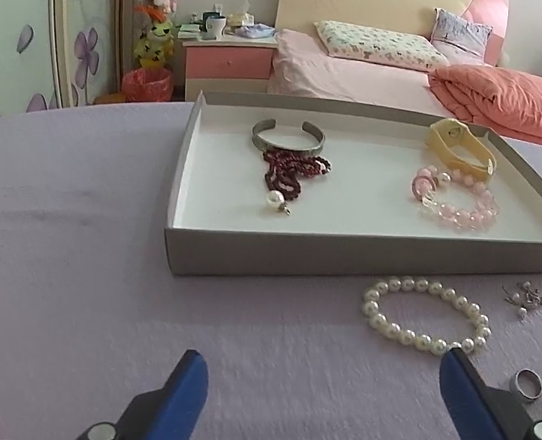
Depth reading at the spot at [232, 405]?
about 161 mm
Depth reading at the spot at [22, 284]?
about 201 mm
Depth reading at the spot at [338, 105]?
about 373 mm
